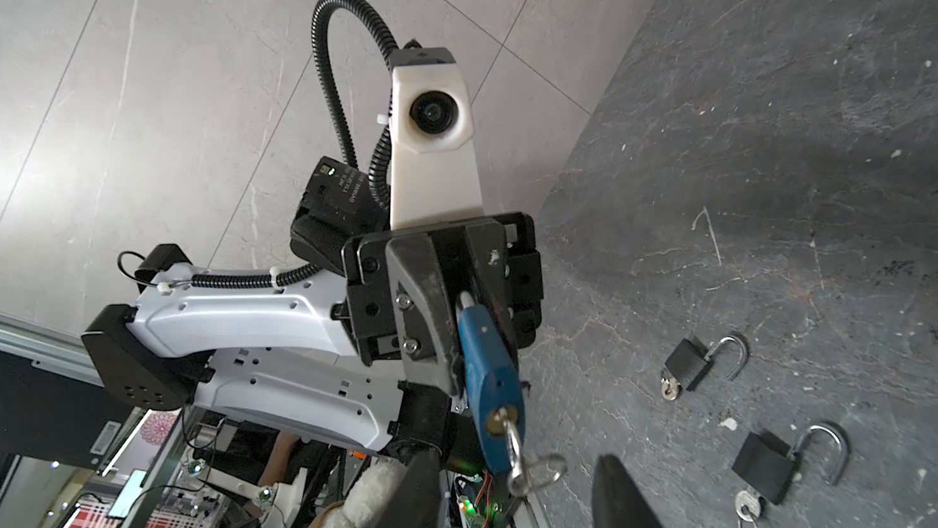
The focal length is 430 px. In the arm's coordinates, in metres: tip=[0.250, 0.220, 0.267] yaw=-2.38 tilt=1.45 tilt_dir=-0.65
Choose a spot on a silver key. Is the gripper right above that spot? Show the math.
Silver key: pixel (513, 445)
Going straight down, the gripper lands: below the picture
Gap right in the picture ~ -0.022 m
Gap up in the picture ~ 0.019 m
Picture right, in the arm's axes = (cos(yaw), sin(yaw)) = (cos(-2.38), sin(-2.38)) = (-0.724, -0.690)
Picture up, in the arm's axes = (-sin(yaw), cos(yaw)) = (0.690, -0.724)
Move = gap right * picture right + gap up * picture up = -0.022 * (-0.724, -0.690) + 0.019 * (0.690, -0.724) = (0.029, 0.001) m
Goal = tip + move = (0.250, 0.220) + (0.029, 0.001) = (0.279, 0.221) m
Length of the move = sqrt(0.029**2 + 0.001**2) = 0.029 m
Lined up (within 0.02 m)? 0.029 >= 0.02, so no
